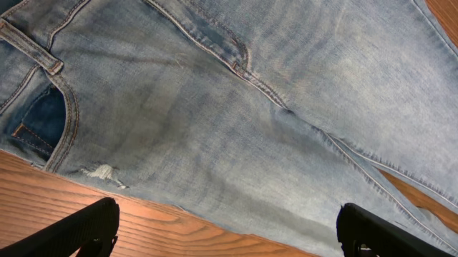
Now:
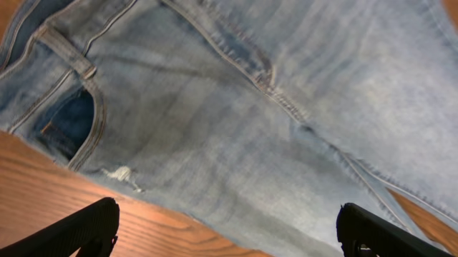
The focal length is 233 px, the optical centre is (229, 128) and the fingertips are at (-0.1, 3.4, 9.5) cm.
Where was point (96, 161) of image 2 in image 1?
[74, 161]
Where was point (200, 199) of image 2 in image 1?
[187, 190]
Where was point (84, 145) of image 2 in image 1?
[58, 146]
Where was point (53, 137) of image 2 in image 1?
[27, 139]
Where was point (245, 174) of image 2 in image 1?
[230, 161]
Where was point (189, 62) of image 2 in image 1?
[161, 51]
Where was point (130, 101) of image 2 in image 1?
[103, 95]
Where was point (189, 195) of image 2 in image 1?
[175, 187]
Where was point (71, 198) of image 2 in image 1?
[52, 199]
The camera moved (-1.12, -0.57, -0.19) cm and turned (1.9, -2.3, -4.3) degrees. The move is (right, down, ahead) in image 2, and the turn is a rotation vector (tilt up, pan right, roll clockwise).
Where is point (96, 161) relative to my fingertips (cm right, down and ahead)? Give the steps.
Same point in image 1: (74, 161)
Lens distortion: small, but there's too little parallax to triangulate reliably
Depth: about 23.7 cm
Right of the camera = (x - centre x) * depth / focal length = (96 - 229) * 23.7 / 233 = -13.5 cm
Down from the camera = (y - centre y) * depth / focal length = (161 - 128) * 23.7 / 233 = 3.4 cm
Offset = (right, down, depth) - fingertips = (-13.5, 3.4, 23.7) - (-0.1, 3.4, 9.5) = (-13.4, 0.0, 14.2) cm
Between the fingers? no
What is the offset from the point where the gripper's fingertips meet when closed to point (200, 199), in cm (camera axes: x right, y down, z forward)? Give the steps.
Same point in image 1: (187, 190)
Lens distortion: small
With the camera's turn undone = (187, 190) rotated by (-1.9, 2.3, 4.3) degrees = (191, 195)
Parallax in x = 191 - 200 = -9 px, too small to triangulate
Depth: about 28.3 cm
Right of the camera = (x - centre x) * depth / focal length = (200 - 229) * 28.3 / 233 = -3.5 cm
Down from the camera = (y - centre y) * depth / focal length = (199 - 128) * 28.3 / 233 = 8.6 cm
Offset = (right, down, depth) - fingertips = (-3.5, 8.6, 28.3) - (-0.1, 3.4, 9.5) = (-3.4, 5.2, 18.8) cm
Between the fingers? no
